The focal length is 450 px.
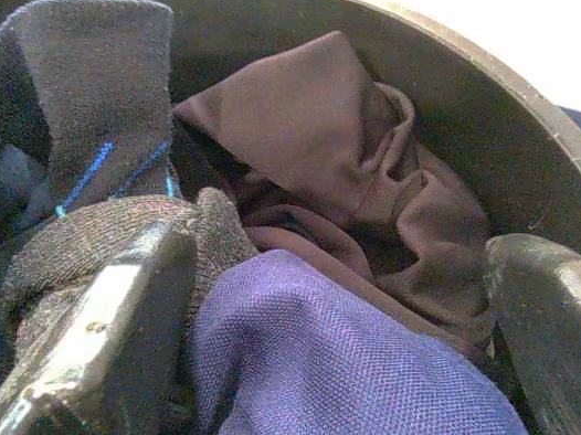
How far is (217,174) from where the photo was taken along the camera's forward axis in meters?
0.17

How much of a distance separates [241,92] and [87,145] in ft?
0.21

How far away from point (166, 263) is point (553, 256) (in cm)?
6.9

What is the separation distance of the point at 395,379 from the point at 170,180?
0.09 m

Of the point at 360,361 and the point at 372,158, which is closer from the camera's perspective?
the point at 360,361

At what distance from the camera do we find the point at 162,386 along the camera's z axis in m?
0.08

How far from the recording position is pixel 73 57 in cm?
11.9

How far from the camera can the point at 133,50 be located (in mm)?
125

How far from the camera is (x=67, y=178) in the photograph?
130 millimetres

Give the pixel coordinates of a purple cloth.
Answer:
(340, 382)

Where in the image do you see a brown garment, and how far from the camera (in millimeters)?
(352, 173), 164 millimeters

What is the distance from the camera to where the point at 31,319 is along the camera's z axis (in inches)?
3.73

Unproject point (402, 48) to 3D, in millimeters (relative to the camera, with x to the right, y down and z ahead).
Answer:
(46, -69, 179)

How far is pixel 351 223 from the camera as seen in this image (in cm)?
16.4

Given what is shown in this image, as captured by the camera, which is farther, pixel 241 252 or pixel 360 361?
pixel 241 252

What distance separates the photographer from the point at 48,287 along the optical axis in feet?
0.32

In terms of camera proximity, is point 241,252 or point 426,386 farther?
point 241,252

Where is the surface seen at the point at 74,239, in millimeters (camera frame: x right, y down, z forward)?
(-51, 5, 106)

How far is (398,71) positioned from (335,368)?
145 millimetres
